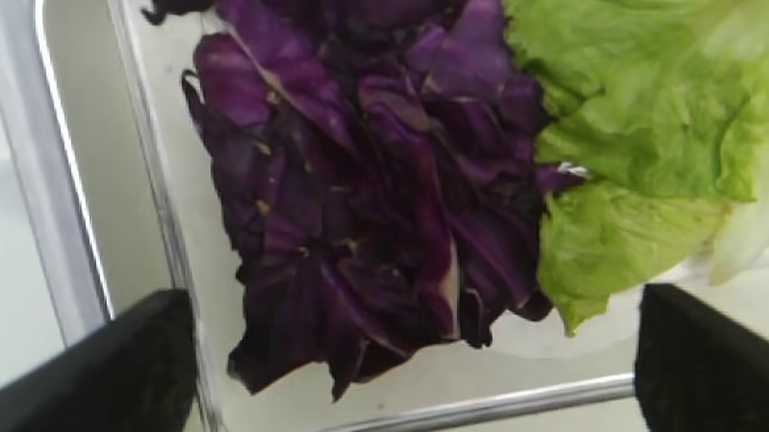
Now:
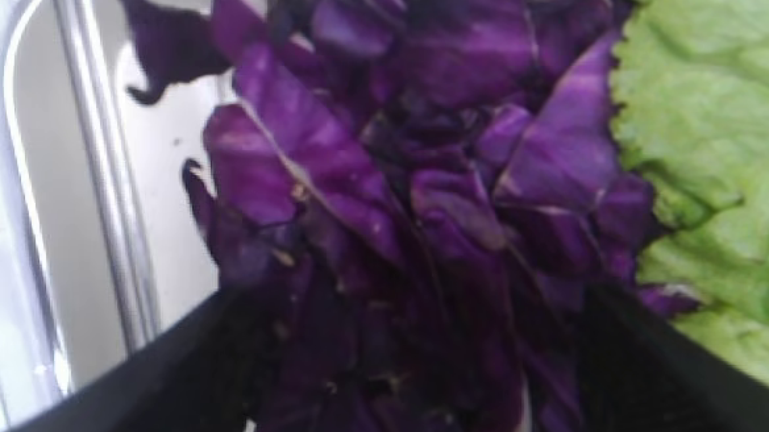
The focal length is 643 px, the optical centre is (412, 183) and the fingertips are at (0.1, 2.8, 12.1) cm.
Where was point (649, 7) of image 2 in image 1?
out of view
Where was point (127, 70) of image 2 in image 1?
out of view
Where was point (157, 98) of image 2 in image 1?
[161, 19]
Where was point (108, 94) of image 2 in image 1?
[128, 14]
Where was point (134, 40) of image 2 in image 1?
out of view
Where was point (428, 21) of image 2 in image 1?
out of view
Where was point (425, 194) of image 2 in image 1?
[369, 93]
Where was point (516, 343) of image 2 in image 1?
[443, 207]
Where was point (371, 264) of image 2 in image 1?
[330, 151]
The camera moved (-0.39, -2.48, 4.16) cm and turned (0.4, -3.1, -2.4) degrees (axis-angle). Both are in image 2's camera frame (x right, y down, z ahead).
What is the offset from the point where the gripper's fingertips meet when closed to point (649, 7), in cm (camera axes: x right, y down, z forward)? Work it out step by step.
Same point in image 1: out of view, so can't triangulate
Estimated depth ≈ 11.8 cm
Right of the camera = (x − centre x) × depth ÷ focal length = (649 − 412) × 11.8 ÷ 643 = 4.3 cm
Down from the camera = (y − centre y) × depth ÷ focal length = (7 − 183) × 11.8 ÷ 643 = -3.2 cm
From the fingertips = (right, down, depth) − fingertips = (4.3, -3.2, 11.8) − (0.1, 2.8, 12.1) = (4.2, -6.0, -0.3) cm
Between the fingers? no
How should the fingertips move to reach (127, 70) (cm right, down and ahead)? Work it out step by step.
Same point in image 1: out of view, so can't triangulate
Estimated depth ≈ 11.2 cm
Right of the camera = (x − centre x) × depth ÷ focal length = (127 − 412) × 11.2 ÷ 643 = -5.0 cm
Down from the camera = (y − centre y) × depth ÷ focal length = (70 − 183) × 11.2 ÷ 643 = -2.0 cm
From the fingertips = (right, down, depth) − fingertips = (-5.0, -2.0, 11.2) − (0.1, 2.8, 12.1) = (-5.1, -4.8, -0.9) cm
Between the fingers? no
